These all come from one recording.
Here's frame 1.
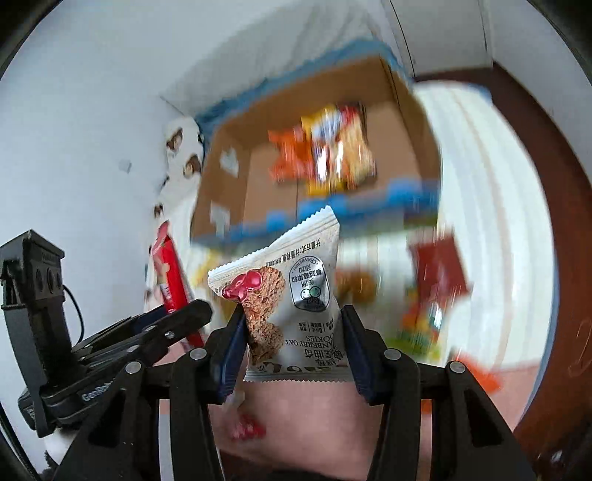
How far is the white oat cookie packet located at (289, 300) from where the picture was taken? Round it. Approx. 4in.
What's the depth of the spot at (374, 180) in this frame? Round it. Approx. 13in.
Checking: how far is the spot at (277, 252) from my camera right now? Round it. Approx. 5in.
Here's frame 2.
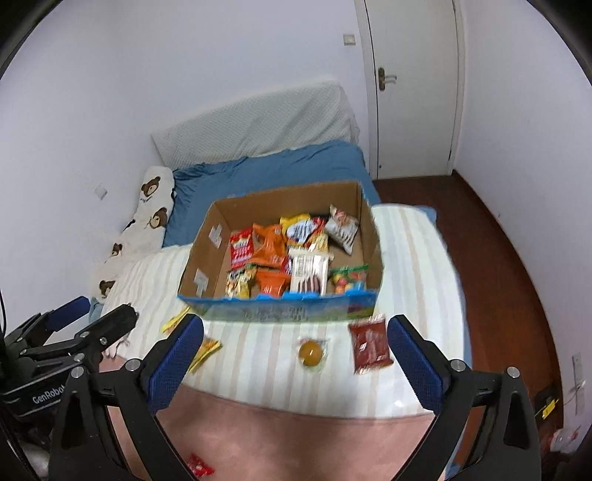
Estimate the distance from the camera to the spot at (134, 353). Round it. Approx. 16in.
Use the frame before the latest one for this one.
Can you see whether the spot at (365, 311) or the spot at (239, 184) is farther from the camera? The spot at (239, 184).
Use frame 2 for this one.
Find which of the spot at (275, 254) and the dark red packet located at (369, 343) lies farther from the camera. The spot at (275, 254).
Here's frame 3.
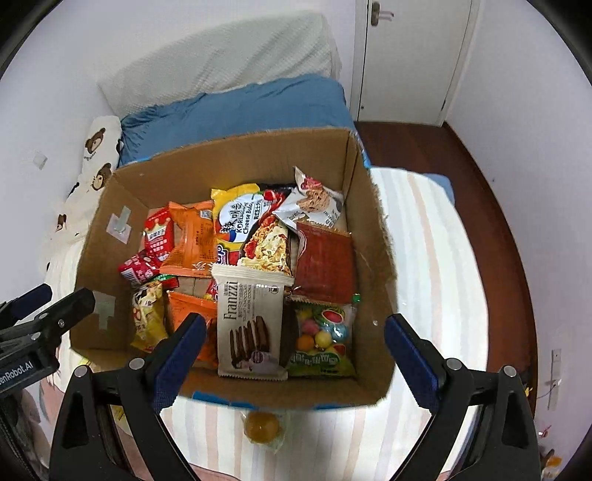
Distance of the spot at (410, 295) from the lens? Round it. Approx. 11in.
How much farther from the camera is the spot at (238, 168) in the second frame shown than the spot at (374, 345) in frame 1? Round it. 51in.
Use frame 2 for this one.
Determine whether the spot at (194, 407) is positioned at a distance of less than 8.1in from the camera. No.
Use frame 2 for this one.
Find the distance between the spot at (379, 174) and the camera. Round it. Approx. 80in.
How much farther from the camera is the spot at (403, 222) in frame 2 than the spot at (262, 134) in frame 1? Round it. 3in.
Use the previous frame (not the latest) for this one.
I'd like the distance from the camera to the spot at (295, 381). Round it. Approx. 14in.
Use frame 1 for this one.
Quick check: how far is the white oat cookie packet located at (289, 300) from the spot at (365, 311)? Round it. Approx. 8in.
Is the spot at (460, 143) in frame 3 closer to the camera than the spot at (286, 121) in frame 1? No.
